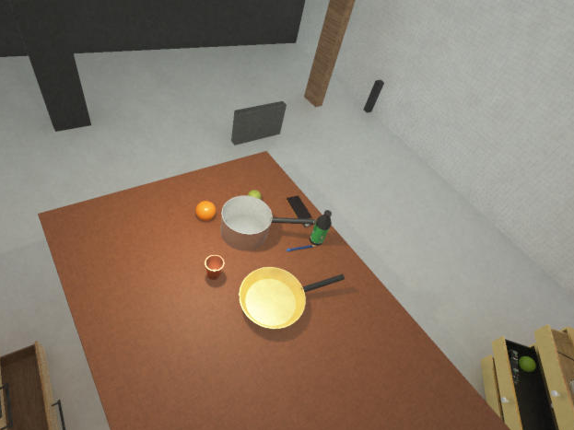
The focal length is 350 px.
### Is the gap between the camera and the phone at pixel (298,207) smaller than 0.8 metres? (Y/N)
N

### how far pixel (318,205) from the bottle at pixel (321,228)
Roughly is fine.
1.5 metres

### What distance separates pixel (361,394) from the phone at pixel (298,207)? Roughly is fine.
0.8 metres

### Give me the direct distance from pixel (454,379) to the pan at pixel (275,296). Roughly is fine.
0.7 metres

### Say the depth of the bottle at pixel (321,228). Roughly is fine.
1.4 metres

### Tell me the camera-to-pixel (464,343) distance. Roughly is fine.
2.3 metres

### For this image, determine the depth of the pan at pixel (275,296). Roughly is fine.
1.3 metres

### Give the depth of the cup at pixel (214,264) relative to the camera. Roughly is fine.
1.3 metres

